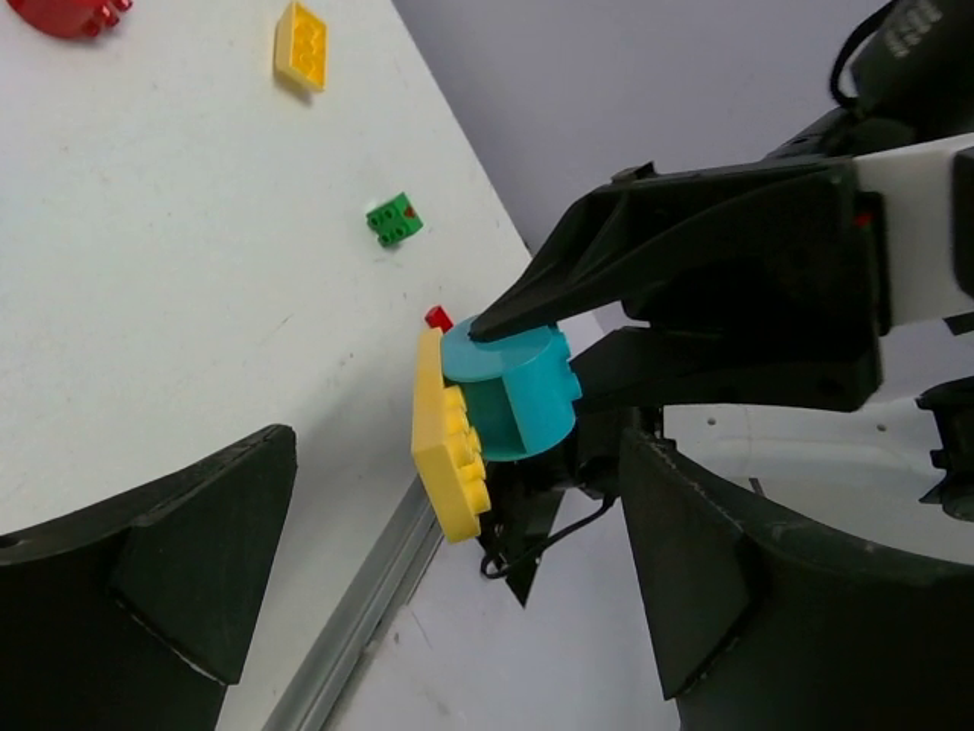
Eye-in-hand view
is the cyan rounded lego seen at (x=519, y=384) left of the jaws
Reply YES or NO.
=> NO
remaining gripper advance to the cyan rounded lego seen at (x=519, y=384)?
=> The cyan rounded lego seen at (x=519, y=384) is 3.5 cm ahead.
